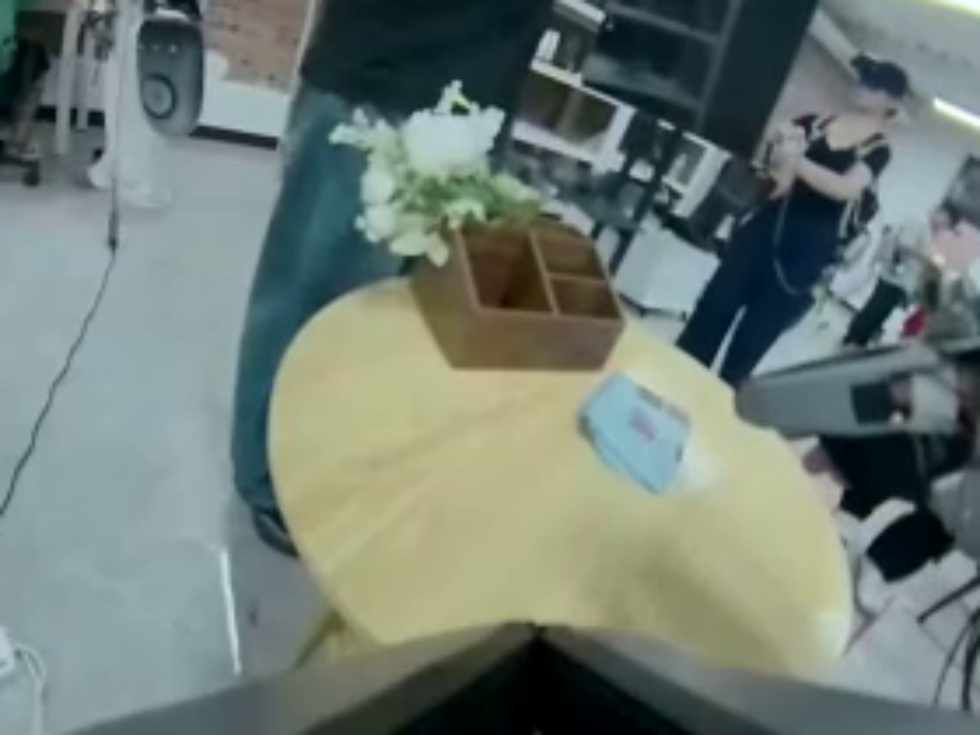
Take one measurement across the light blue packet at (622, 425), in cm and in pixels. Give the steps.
Physical size ~ 11.9 cm
Endpoints: (584, 401), (685, 464)
Size in the image = sqrt((685 - 584)**2 + (464 - 401)**2) = 119 px
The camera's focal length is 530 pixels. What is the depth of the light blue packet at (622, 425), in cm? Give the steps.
Depth = focal length * physical size / size in the image = 530 * 11.9 / 119 = 53.0 cm
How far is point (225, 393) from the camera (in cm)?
129.4
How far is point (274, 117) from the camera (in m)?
2.900
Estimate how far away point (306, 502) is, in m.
0.328
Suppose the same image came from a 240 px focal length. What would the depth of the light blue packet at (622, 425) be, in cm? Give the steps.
Depth = focal length * physical size / size in the image = 240 * 11.9 / 119 = 24.0 cm
